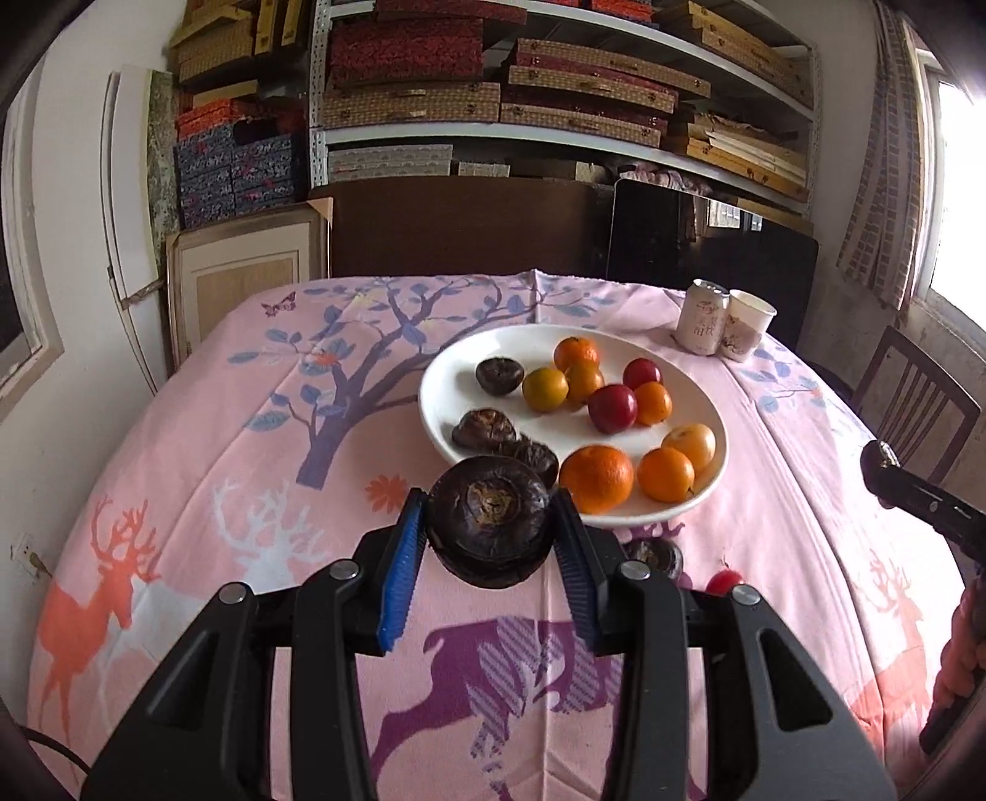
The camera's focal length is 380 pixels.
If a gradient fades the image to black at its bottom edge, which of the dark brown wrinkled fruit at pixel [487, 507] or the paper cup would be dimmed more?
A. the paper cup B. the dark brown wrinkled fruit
B
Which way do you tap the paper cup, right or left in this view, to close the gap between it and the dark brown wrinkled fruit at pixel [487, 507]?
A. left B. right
A
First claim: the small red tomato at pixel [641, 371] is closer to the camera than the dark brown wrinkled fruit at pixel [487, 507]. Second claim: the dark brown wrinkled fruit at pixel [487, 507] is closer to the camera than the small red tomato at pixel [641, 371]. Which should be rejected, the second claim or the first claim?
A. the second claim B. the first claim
B
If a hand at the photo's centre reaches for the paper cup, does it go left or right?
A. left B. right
B
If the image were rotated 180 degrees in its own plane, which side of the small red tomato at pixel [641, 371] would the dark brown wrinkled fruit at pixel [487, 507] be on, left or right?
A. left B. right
B
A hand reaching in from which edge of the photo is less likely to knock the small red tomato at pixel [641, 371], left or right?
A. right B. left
B
